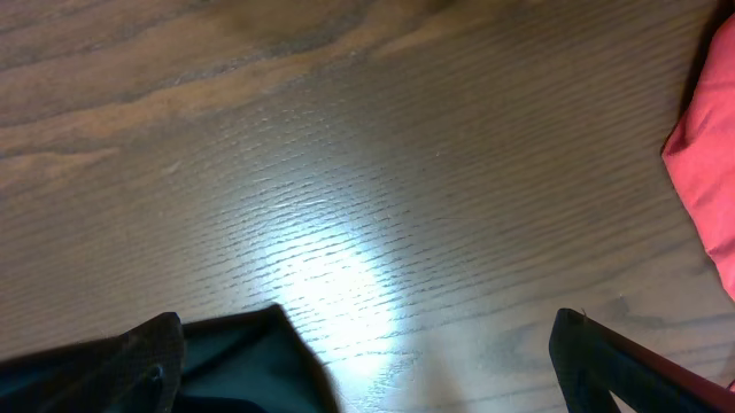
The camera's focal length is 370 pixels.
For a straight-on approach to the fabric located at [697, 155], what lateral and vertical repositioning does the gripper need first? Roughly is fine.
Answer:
Just 0.18 metres right and 0.01 metres up.
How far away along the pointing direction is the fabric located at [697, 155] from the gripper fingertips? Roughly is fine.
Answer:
The fabric located at [697, 155]: 0.12 metres.
